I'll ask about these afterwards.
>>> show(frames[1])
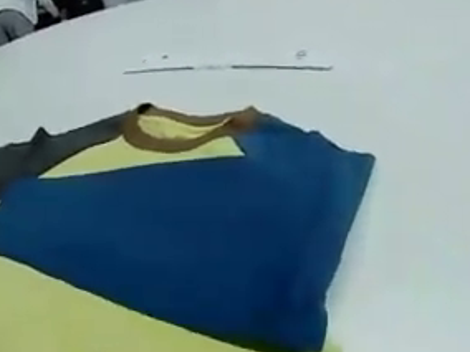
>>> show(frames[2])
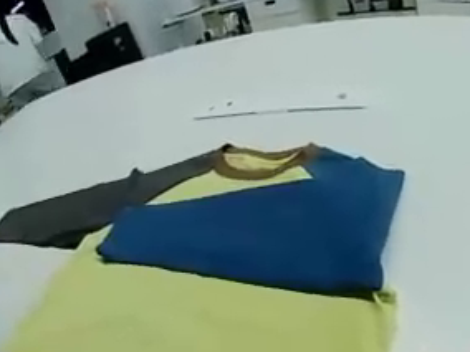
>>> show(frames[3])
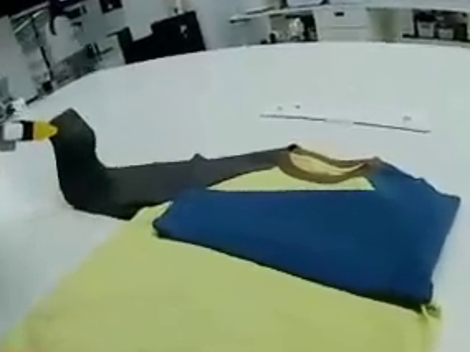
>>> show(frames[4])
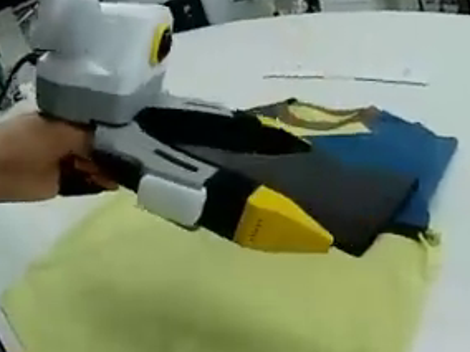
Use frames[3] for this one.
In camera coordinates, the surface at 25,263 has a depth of 40.2 cm.
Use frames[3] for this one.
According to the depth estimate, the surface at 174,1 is 274.1 cm from the camera.
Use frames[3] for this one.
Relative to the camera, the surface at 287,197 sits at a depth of 38.5 cm.
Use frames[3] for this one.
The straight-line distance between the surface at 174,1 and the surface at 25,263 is 287.1 cm.
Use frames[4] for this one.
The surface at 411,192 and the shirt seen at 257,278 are 14.5 cm apart.
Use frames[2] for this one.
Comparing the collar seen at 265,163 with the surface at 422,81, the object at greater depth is the surface at 422,81.
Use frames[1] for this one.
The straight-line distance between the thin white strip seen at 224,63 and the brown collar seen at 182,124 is 14.8 cm.
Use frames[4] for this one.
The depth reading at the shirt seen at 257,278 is 24.9 cm.
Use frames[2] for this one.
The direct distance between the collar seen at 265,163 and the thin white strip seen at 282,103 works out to 17.7 cm.
